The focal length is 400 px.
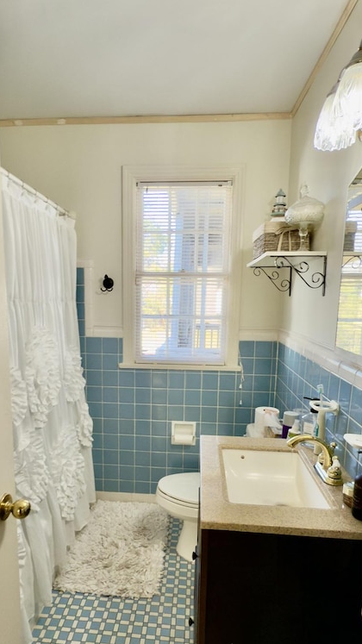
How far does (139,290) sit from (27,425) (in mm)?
1239

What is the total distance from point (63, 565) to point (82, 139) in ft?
8.21

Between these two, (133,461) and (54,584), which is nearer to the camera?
(54,584)

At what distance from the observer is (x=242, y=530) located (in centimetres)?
102

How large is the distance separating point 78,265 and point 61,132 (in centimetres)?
83

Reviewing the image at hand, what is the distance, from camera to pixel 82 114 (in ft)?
8.32

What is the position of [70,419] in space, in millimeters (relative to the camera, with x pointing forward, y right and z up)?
(2240, -641, -568)

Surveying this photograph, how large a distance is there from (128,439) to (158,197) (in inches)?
62.4

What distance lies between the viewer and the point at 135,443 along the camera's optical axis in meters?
2.66

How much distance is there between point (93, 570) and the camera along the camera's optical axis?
6.48ft

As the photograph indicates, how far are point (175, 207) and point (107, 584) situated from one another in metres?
2.18

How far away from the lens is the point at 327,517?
1.09 meters

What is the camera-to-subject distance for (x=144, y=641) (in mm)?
1602

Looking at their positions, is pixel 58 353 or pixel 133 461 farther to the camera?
pixel 133 461

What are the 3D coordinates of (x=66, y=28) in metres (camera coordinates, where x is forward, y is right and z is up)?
(1.75, -0.48, 1.19)

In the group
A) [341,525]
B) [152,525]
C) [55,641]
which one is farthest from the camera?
[152,525]

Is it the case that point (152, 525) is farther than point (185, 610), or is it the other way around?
point (152, 525)

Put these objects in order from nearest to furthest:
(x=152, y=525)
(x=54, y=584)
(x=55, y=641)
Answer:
(x=55, y=641), (x=54, y=584), (x=152, y=525)

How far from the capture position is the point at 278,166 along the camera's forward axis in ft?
8.43

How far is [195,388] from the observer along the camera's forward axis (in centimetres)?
263

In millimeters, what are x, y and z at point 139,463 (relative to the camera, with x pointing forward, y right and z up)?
(2663, -289, -976)

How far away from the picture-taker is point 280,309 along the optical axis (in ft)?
8.54

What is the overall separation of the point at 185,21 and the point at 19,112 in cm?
126
